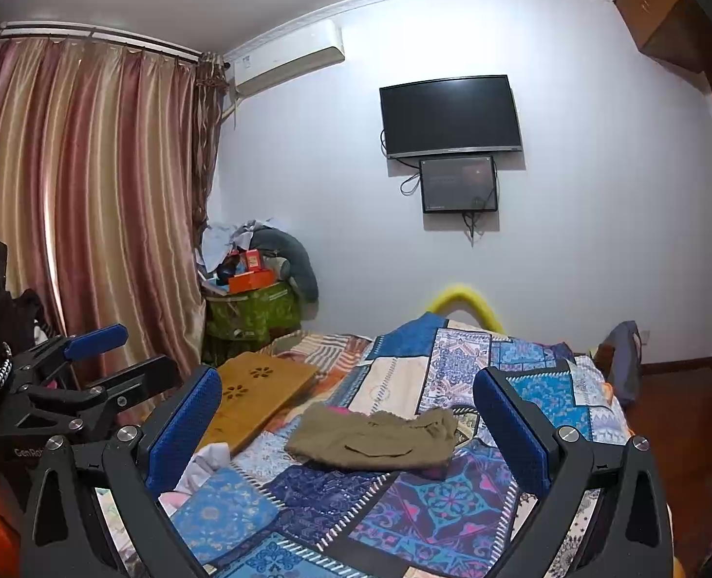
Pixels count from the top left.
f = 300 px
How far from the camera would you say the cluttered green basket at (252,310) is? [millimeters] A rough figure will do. It's about 1627 millimetres away.
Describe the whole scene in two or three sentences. This is a bedroom with a bed covered in a mostly blue patchwork quilt, with a crumpled brown cloth item and a wooden board-like object lying on it. Striped curtains hang on the left beside a green container piled with clothes and other things. Two dark screens are mounted on the pale wall behind the bed.
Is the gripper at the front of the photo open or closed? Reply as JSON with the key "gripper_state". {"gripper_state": "open"}
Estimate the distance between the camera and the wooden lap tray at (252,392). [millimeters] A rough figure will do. That's 827 millimetres.
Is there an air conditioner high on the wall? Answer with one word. Yes
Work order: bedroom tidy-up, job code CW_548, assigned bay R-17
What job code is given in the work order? The job code is CW_548.
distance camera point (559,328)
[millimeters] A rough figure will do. 1423 millimetres, roughly.
